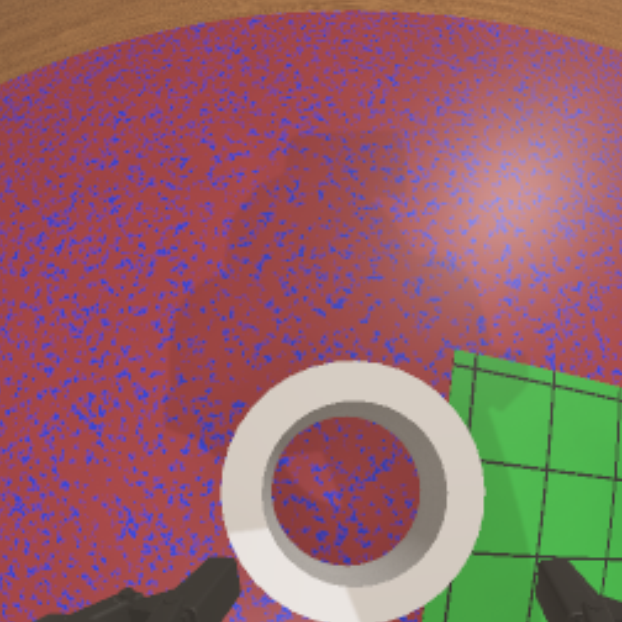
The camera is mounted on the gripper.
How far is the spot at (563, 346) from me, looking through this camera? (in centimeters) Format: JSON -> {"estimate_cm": 24.7}
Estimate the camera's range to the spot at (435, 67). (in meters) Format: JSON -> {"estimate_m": 0.325}
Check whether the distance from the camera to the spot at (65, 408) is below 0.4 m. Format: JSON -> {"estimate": true}
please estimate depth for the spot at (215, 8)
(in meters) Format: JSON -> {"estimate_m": 1.399}
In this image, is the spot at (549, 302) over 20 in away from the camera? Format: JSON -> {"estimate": false}
